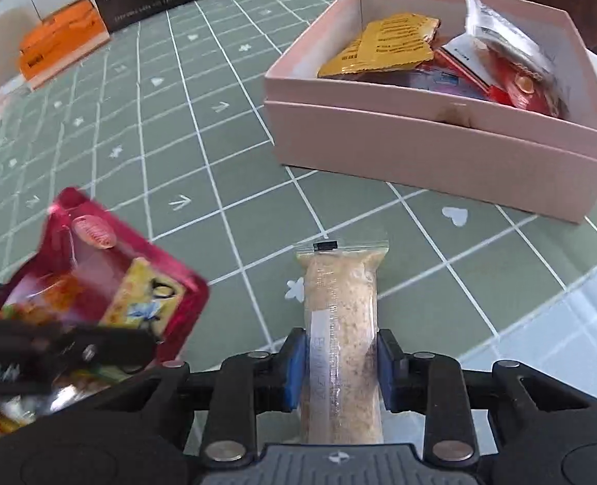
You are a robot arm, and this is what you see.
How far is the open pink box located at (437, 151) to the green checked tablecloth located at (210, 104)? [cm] 21.3 cm.
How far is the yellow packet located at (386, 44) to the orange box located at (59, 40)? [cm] 51.9 cm.
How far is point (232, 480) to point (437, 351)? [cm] 14.3 cm.
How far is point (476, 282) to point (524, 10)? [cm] 25.9 cm.
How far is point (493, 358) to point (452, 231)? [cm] 7.6 cm.
